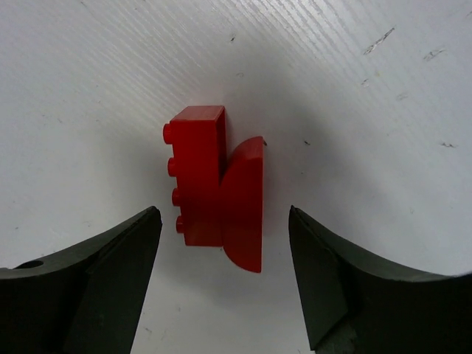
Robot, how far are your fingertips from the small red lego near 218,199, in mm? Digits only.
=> 20
